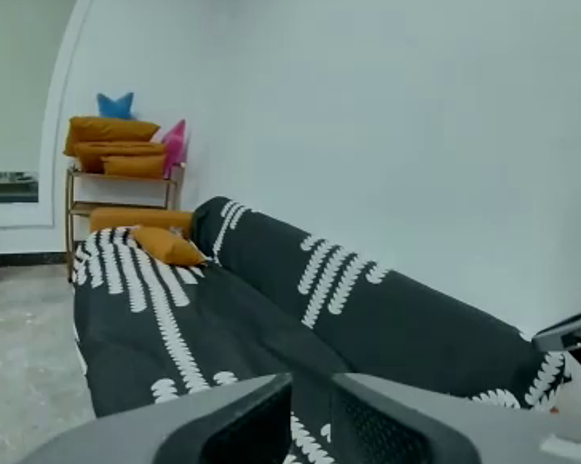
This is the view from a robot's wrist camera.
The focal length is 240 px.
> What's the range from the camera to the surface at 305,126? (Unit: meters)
It's roughly 0.892 meters from the lens.
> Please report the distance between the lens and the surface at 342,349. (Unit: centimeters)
Roughly 58.5 centimeters from the viewpoint.
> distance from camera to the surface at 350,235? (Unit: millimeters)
Estimated at 728 millimeters.
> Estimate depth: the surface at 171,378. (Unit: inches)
Maybe 15.8 inches.
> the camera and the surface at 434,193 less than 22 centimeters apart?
No.
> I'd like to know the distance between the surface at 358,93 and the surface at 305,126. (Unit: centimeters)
23.6 centimeters
